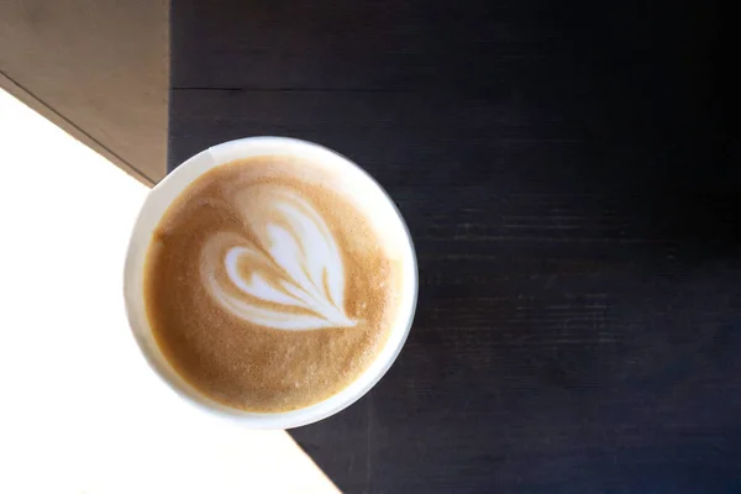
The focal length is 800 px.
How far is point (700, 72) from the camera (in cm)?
28.0
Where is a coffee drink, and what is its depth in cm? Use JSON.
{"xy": [269, 283], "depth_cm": 25.5}
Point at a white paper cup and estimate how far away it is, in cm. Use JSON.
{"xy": [366, 201], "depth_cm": 25.4}
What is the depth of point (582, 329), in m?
0.274
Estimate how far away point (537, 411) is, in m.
0.272
